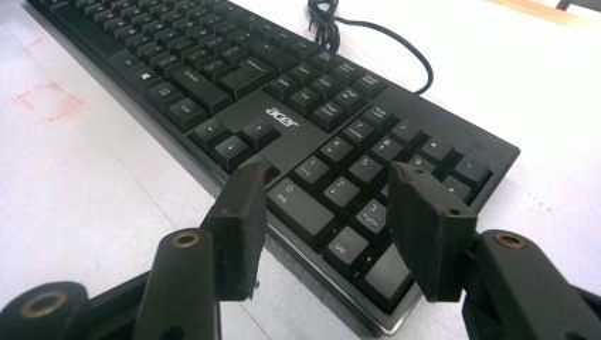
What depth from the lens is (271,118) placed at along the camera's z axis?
182 millimetres

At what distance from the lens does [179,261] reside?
2.43 inches

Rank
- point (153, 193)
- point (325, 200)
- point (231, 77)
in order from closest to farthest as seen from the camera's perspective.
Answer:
1. point (325, 200)
2. point (153, 193)
3. point (231, 77)

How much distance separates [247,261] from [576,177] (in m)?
0.205

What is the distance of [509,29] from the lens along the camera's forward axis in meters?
0.300

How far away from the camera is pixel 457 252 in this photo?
71 mm

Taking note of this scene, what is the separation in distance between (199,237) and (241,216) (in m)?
0.010

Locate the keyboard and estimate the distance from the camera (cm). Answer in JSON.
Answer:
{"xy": [284, 116], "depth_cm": 18.3}

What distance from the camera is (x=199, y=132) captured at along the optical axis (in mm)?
170

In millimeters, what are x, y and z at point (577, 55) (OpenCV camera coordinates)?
(245, -100, 270)

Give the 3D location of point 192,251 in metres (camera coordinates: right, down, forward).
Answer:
(-0.023, 0.017, 0.065)

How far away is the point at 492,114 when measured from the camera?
0.215 meters

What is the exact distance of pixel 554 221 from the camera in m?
0.160

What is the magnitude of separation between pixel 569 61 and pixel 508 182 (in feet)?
0.570

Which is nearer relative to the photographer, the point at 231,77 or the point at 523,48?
the point at 231,77

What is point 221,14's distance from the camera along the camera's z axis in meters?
0.260

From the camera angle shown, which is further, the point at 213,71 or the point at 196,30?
the point at 196,30

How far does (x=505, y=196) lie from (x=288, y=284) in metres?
0.128
